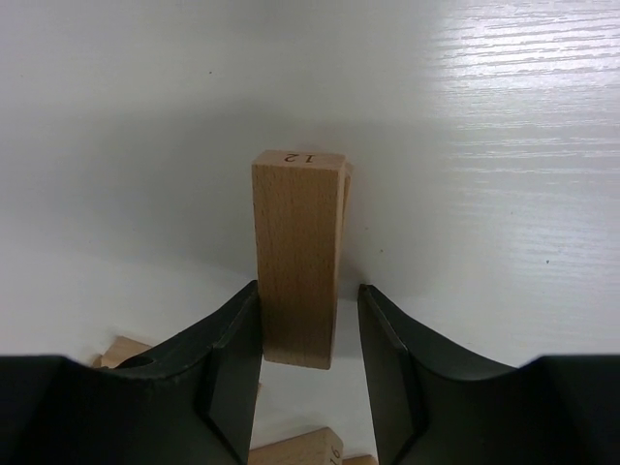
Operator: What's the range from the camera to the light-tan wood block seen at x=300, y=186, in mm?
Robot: It's about 104 mm away.
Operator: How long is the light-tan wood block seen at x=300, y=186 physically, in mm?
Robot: About 72 mm.
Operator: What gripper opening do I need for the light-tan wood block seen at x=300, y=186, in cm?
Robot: I'd say 2.5 cm.
